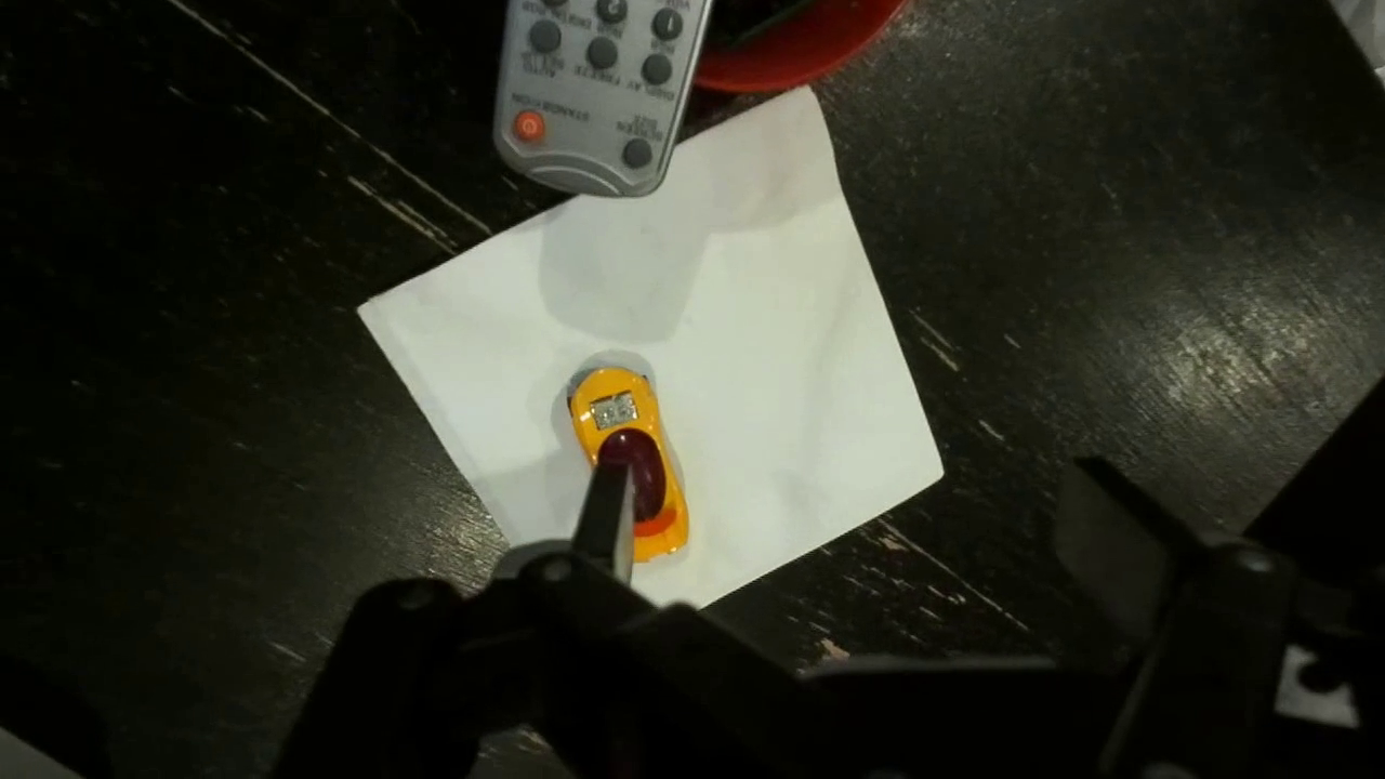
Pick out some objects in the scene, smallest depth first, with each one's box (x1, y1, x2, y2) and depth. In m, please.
gray remote control: [493, 0, 712, 197], 0.199 m
red bowl: [695, 0, 908, 93], 0.229 m
yellow toy car: [568, 367, 689, 563], 0.275 m
white paper napkin: [360, 89, 942, 607], 0.288 m

